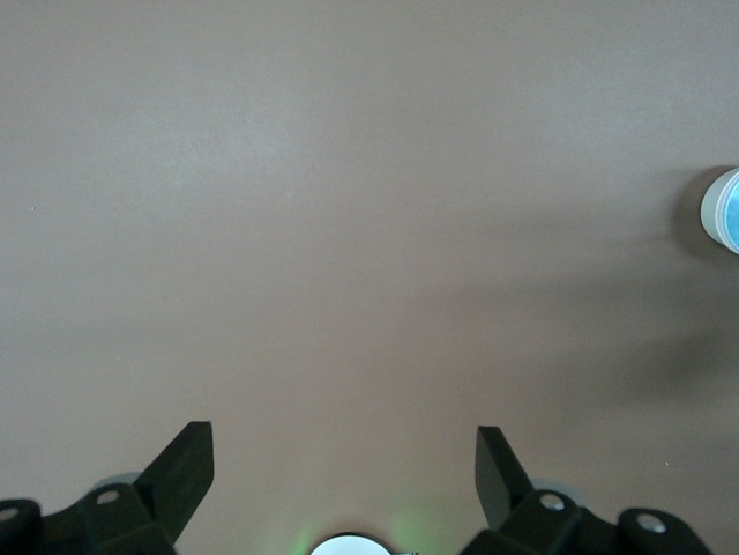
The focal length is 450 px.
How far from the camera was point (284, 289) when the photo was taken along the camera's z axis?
609 mm

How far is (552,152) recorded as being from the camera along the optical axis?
55.9 centimetres

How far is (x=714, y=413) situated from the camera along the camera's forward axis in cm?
62.6

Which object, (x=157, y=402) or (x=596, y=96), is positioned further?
(x=157, y=402)

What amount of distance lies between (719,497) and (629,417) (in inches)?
7.54

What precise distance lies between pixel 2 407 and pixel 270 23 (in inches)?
26.41

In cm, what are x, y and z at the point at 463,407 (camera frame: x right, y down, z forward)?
(12.9, 17.9, 63.9)

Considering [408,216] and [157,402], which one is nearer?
[408,216]

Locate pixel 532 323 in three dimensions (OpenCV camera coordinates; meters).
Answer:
(0.217, 0.055, 0.608)

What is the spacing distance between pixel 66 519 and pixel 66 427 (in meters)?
0.70

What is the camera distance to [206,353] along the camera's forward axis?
24.97 inches

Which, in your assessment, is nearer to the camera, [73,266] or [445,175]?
[445,175]

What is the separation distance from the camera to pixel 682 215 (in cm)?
56.9

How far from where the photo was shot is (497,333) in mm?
613

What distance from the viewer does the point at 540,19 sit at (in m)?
0.53

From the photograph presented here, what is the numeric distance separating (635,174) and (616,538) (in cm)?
57.2

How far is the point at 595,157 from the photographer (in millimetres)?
558

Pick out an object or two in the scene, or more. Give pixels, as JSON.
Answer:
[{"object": "blue bowl", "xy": [726, 211]}]
